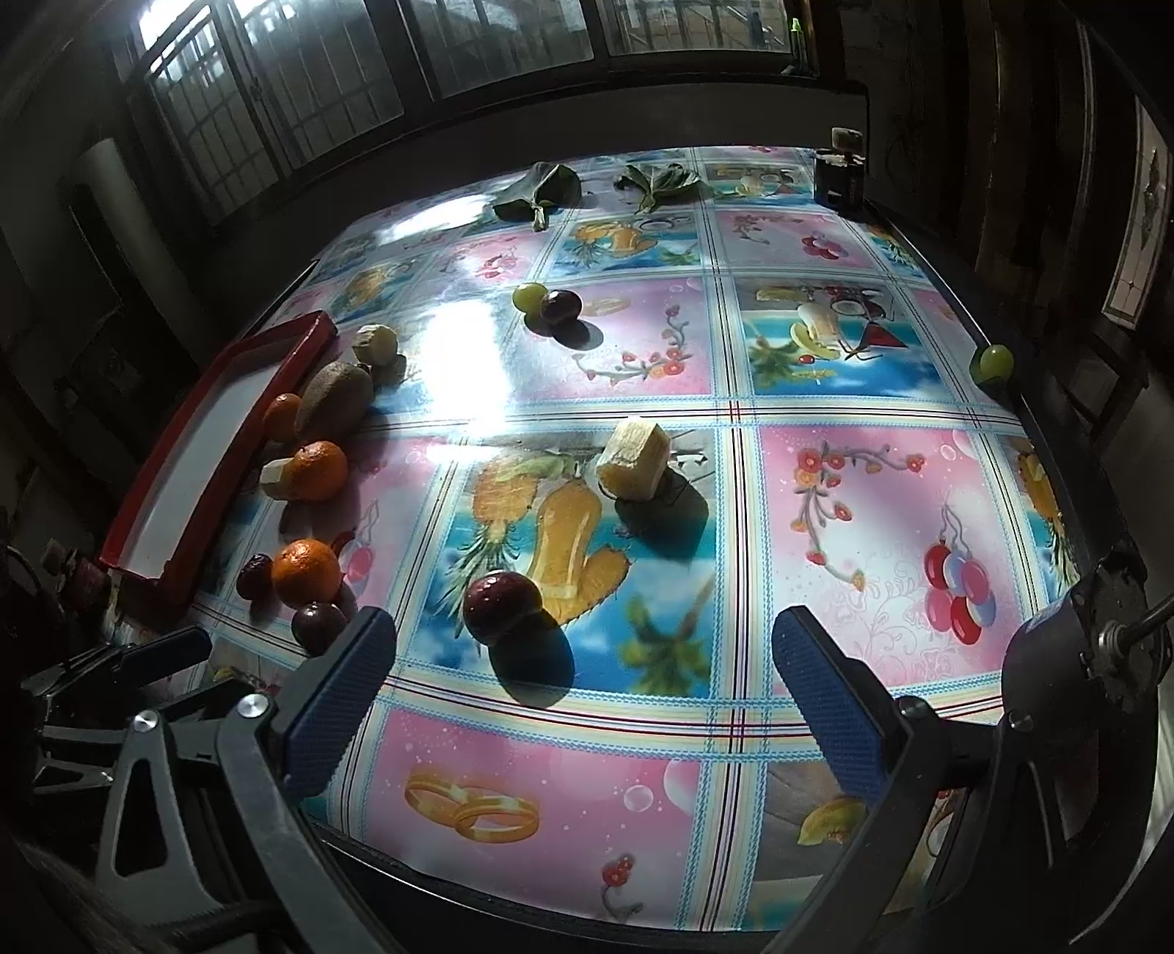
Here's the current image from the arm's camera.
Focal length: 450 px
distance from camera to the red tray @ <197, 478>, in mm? 293 mm
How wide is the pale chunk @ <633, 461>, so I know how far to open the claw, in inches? 1.0 in
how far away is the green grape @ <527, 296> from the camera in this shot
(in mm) 290 mm
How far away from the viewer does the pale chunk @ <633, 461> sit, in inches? 6.9 in
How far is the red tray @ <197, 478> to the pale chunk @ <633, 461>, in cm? 37.9 cm
